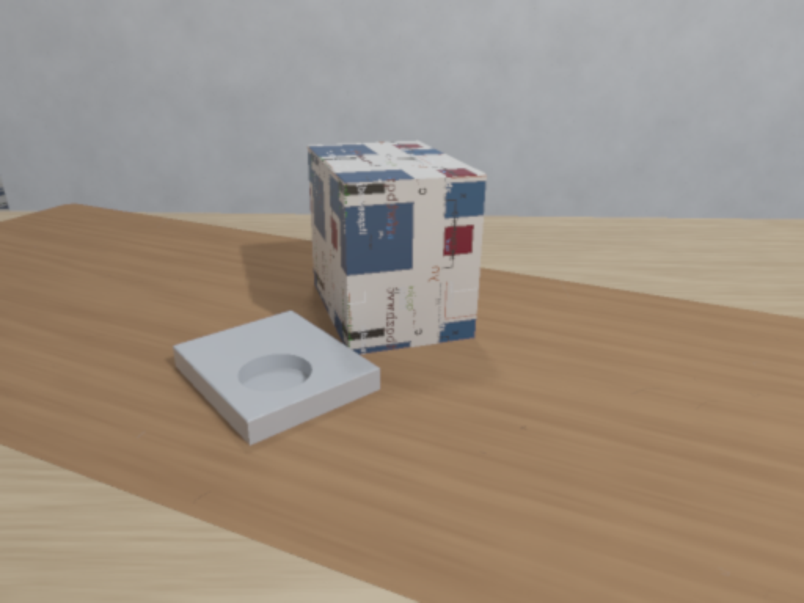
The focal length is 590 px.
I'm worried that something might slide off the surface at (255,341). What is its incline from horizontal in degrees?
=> 0
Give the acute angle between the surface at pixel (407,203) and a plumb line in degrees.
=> 0
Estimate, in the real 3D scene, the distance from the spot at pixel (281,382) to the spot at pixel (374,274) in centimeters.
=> 6
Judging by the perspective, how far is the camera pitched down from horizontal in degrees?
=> 24
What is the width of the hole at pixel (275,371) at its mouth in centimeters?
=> 3
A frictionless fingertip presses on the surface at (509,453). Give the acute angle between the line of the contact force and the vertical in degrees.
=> 0
